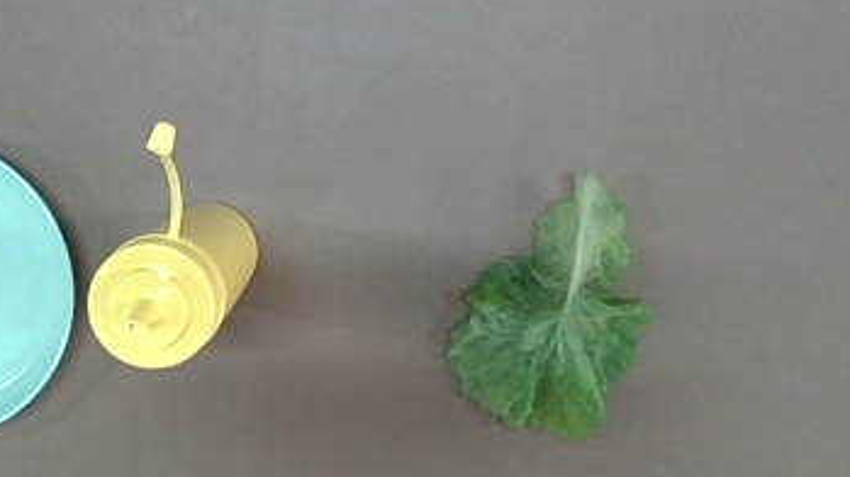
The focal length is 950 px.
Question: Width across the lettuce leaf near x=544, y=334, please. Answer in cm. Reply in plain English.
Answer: To fit around the lettuce leaf near x=544, y=334, the fingers should spread 13.2 cm.

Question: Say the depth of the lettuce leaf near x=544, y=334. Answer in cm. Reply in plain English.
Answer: Relative to the camera, the lettuce leaf near x=544, y=334 sits at a depth of 59.4 cm.

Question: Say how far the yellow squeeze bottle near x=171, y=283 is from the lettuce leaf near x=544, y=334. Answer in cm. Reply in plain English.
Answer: The direct distance between the yellow squeeze bottle near x=171, y=283 and the lettuce leaf near x=544, y=334 works out to 26.0 cm.

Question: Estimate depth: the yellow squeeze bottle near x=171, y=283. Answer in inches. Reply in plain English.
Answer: The estimated depth of the yellow squeeze bottle near x=171, y=283 from the camera is 17.3 in.

